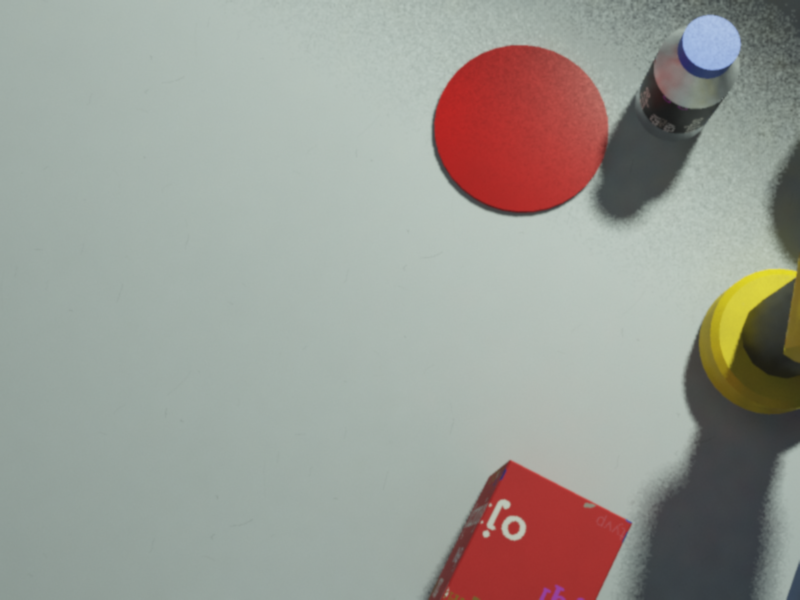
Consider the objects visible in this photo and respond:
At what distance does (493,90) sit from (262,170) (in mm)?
144

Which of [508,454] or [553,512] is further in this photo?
[508,454]

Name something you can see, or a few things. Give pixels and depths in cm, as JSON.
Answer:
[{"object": "coaster", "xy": [521, 128], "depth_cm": 76.8}]

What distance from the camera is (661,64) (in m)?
0.71

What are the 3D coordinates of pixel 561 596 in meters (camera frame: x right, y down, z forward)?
(0.072, 0.133, 0.586)

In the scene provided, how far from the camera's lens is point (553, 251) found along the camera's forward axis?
75.8cm

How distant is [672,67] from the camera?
69.8 centimetres

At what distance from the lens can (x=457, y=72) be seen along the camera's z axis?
77.5 centimetres

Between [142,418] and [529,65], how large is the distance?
0.30 metres

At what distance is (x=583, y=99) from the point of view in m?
0.77

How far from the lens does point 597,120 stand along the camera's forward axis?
0.77m

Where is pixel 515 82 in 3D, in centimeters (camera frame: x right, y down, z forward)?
(6.8, -12.9, 77.4)

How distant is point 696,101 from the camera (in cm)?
70.4

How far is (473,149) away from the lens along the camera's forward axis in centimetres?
76.6

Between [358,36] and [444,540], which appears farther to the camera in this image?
[358,36]

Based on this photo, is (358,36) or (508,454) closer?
(508,454)

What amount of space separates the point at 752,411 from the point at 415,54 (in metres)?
0.29

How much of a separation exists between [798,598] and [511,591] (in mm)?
202
